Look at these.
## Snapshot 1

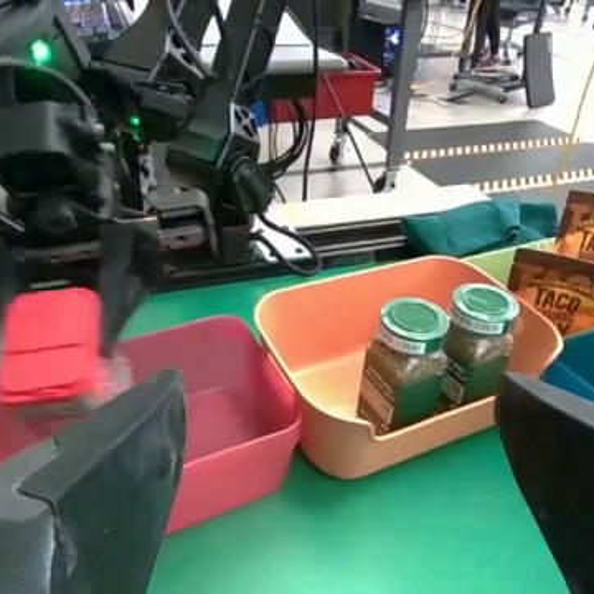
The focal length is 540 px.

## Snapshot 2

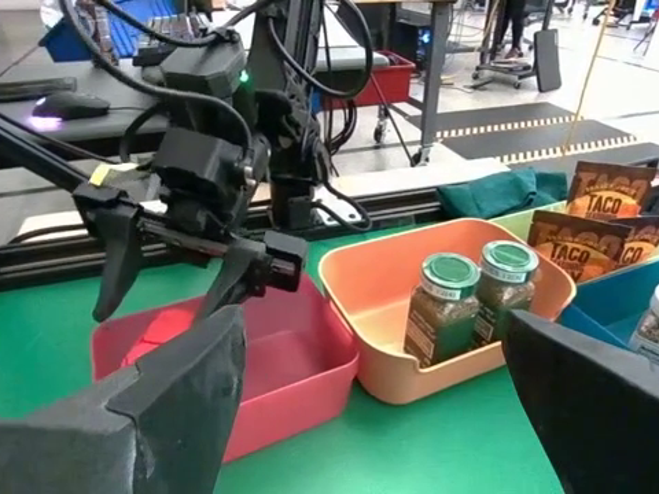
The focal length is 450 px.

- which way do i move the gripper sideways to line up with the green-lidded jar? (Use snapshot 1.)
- Right
